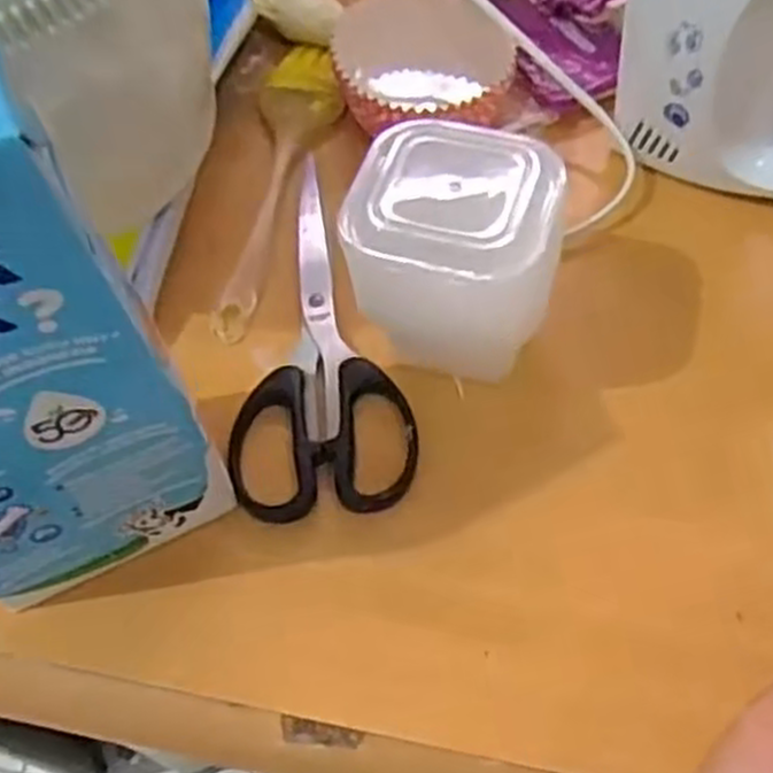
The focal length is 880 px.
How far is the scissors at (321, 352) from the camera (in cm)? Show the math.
Edges: (319, 184), (234, 494)
Physical span across the view ≈ 14.6 cm
Span in pixels = √((319 − 234)² + (494 − 184)²) = 321 px
Depth = focal length × physical span ÷ span in pixels = 880 × 14.6 ÷ 321 = 40.0 cm
